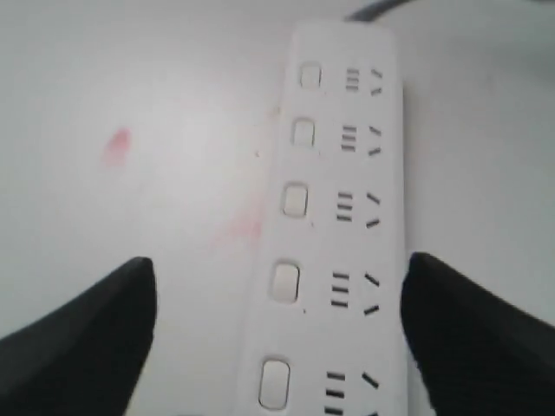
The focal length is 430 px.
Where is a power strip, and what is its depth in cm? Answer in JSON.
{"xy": [324, 353], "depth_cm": 17.4}
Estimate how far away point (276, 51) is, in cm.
29.3
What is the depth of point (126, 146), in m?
0.25
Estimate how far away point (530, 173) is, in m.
0.25
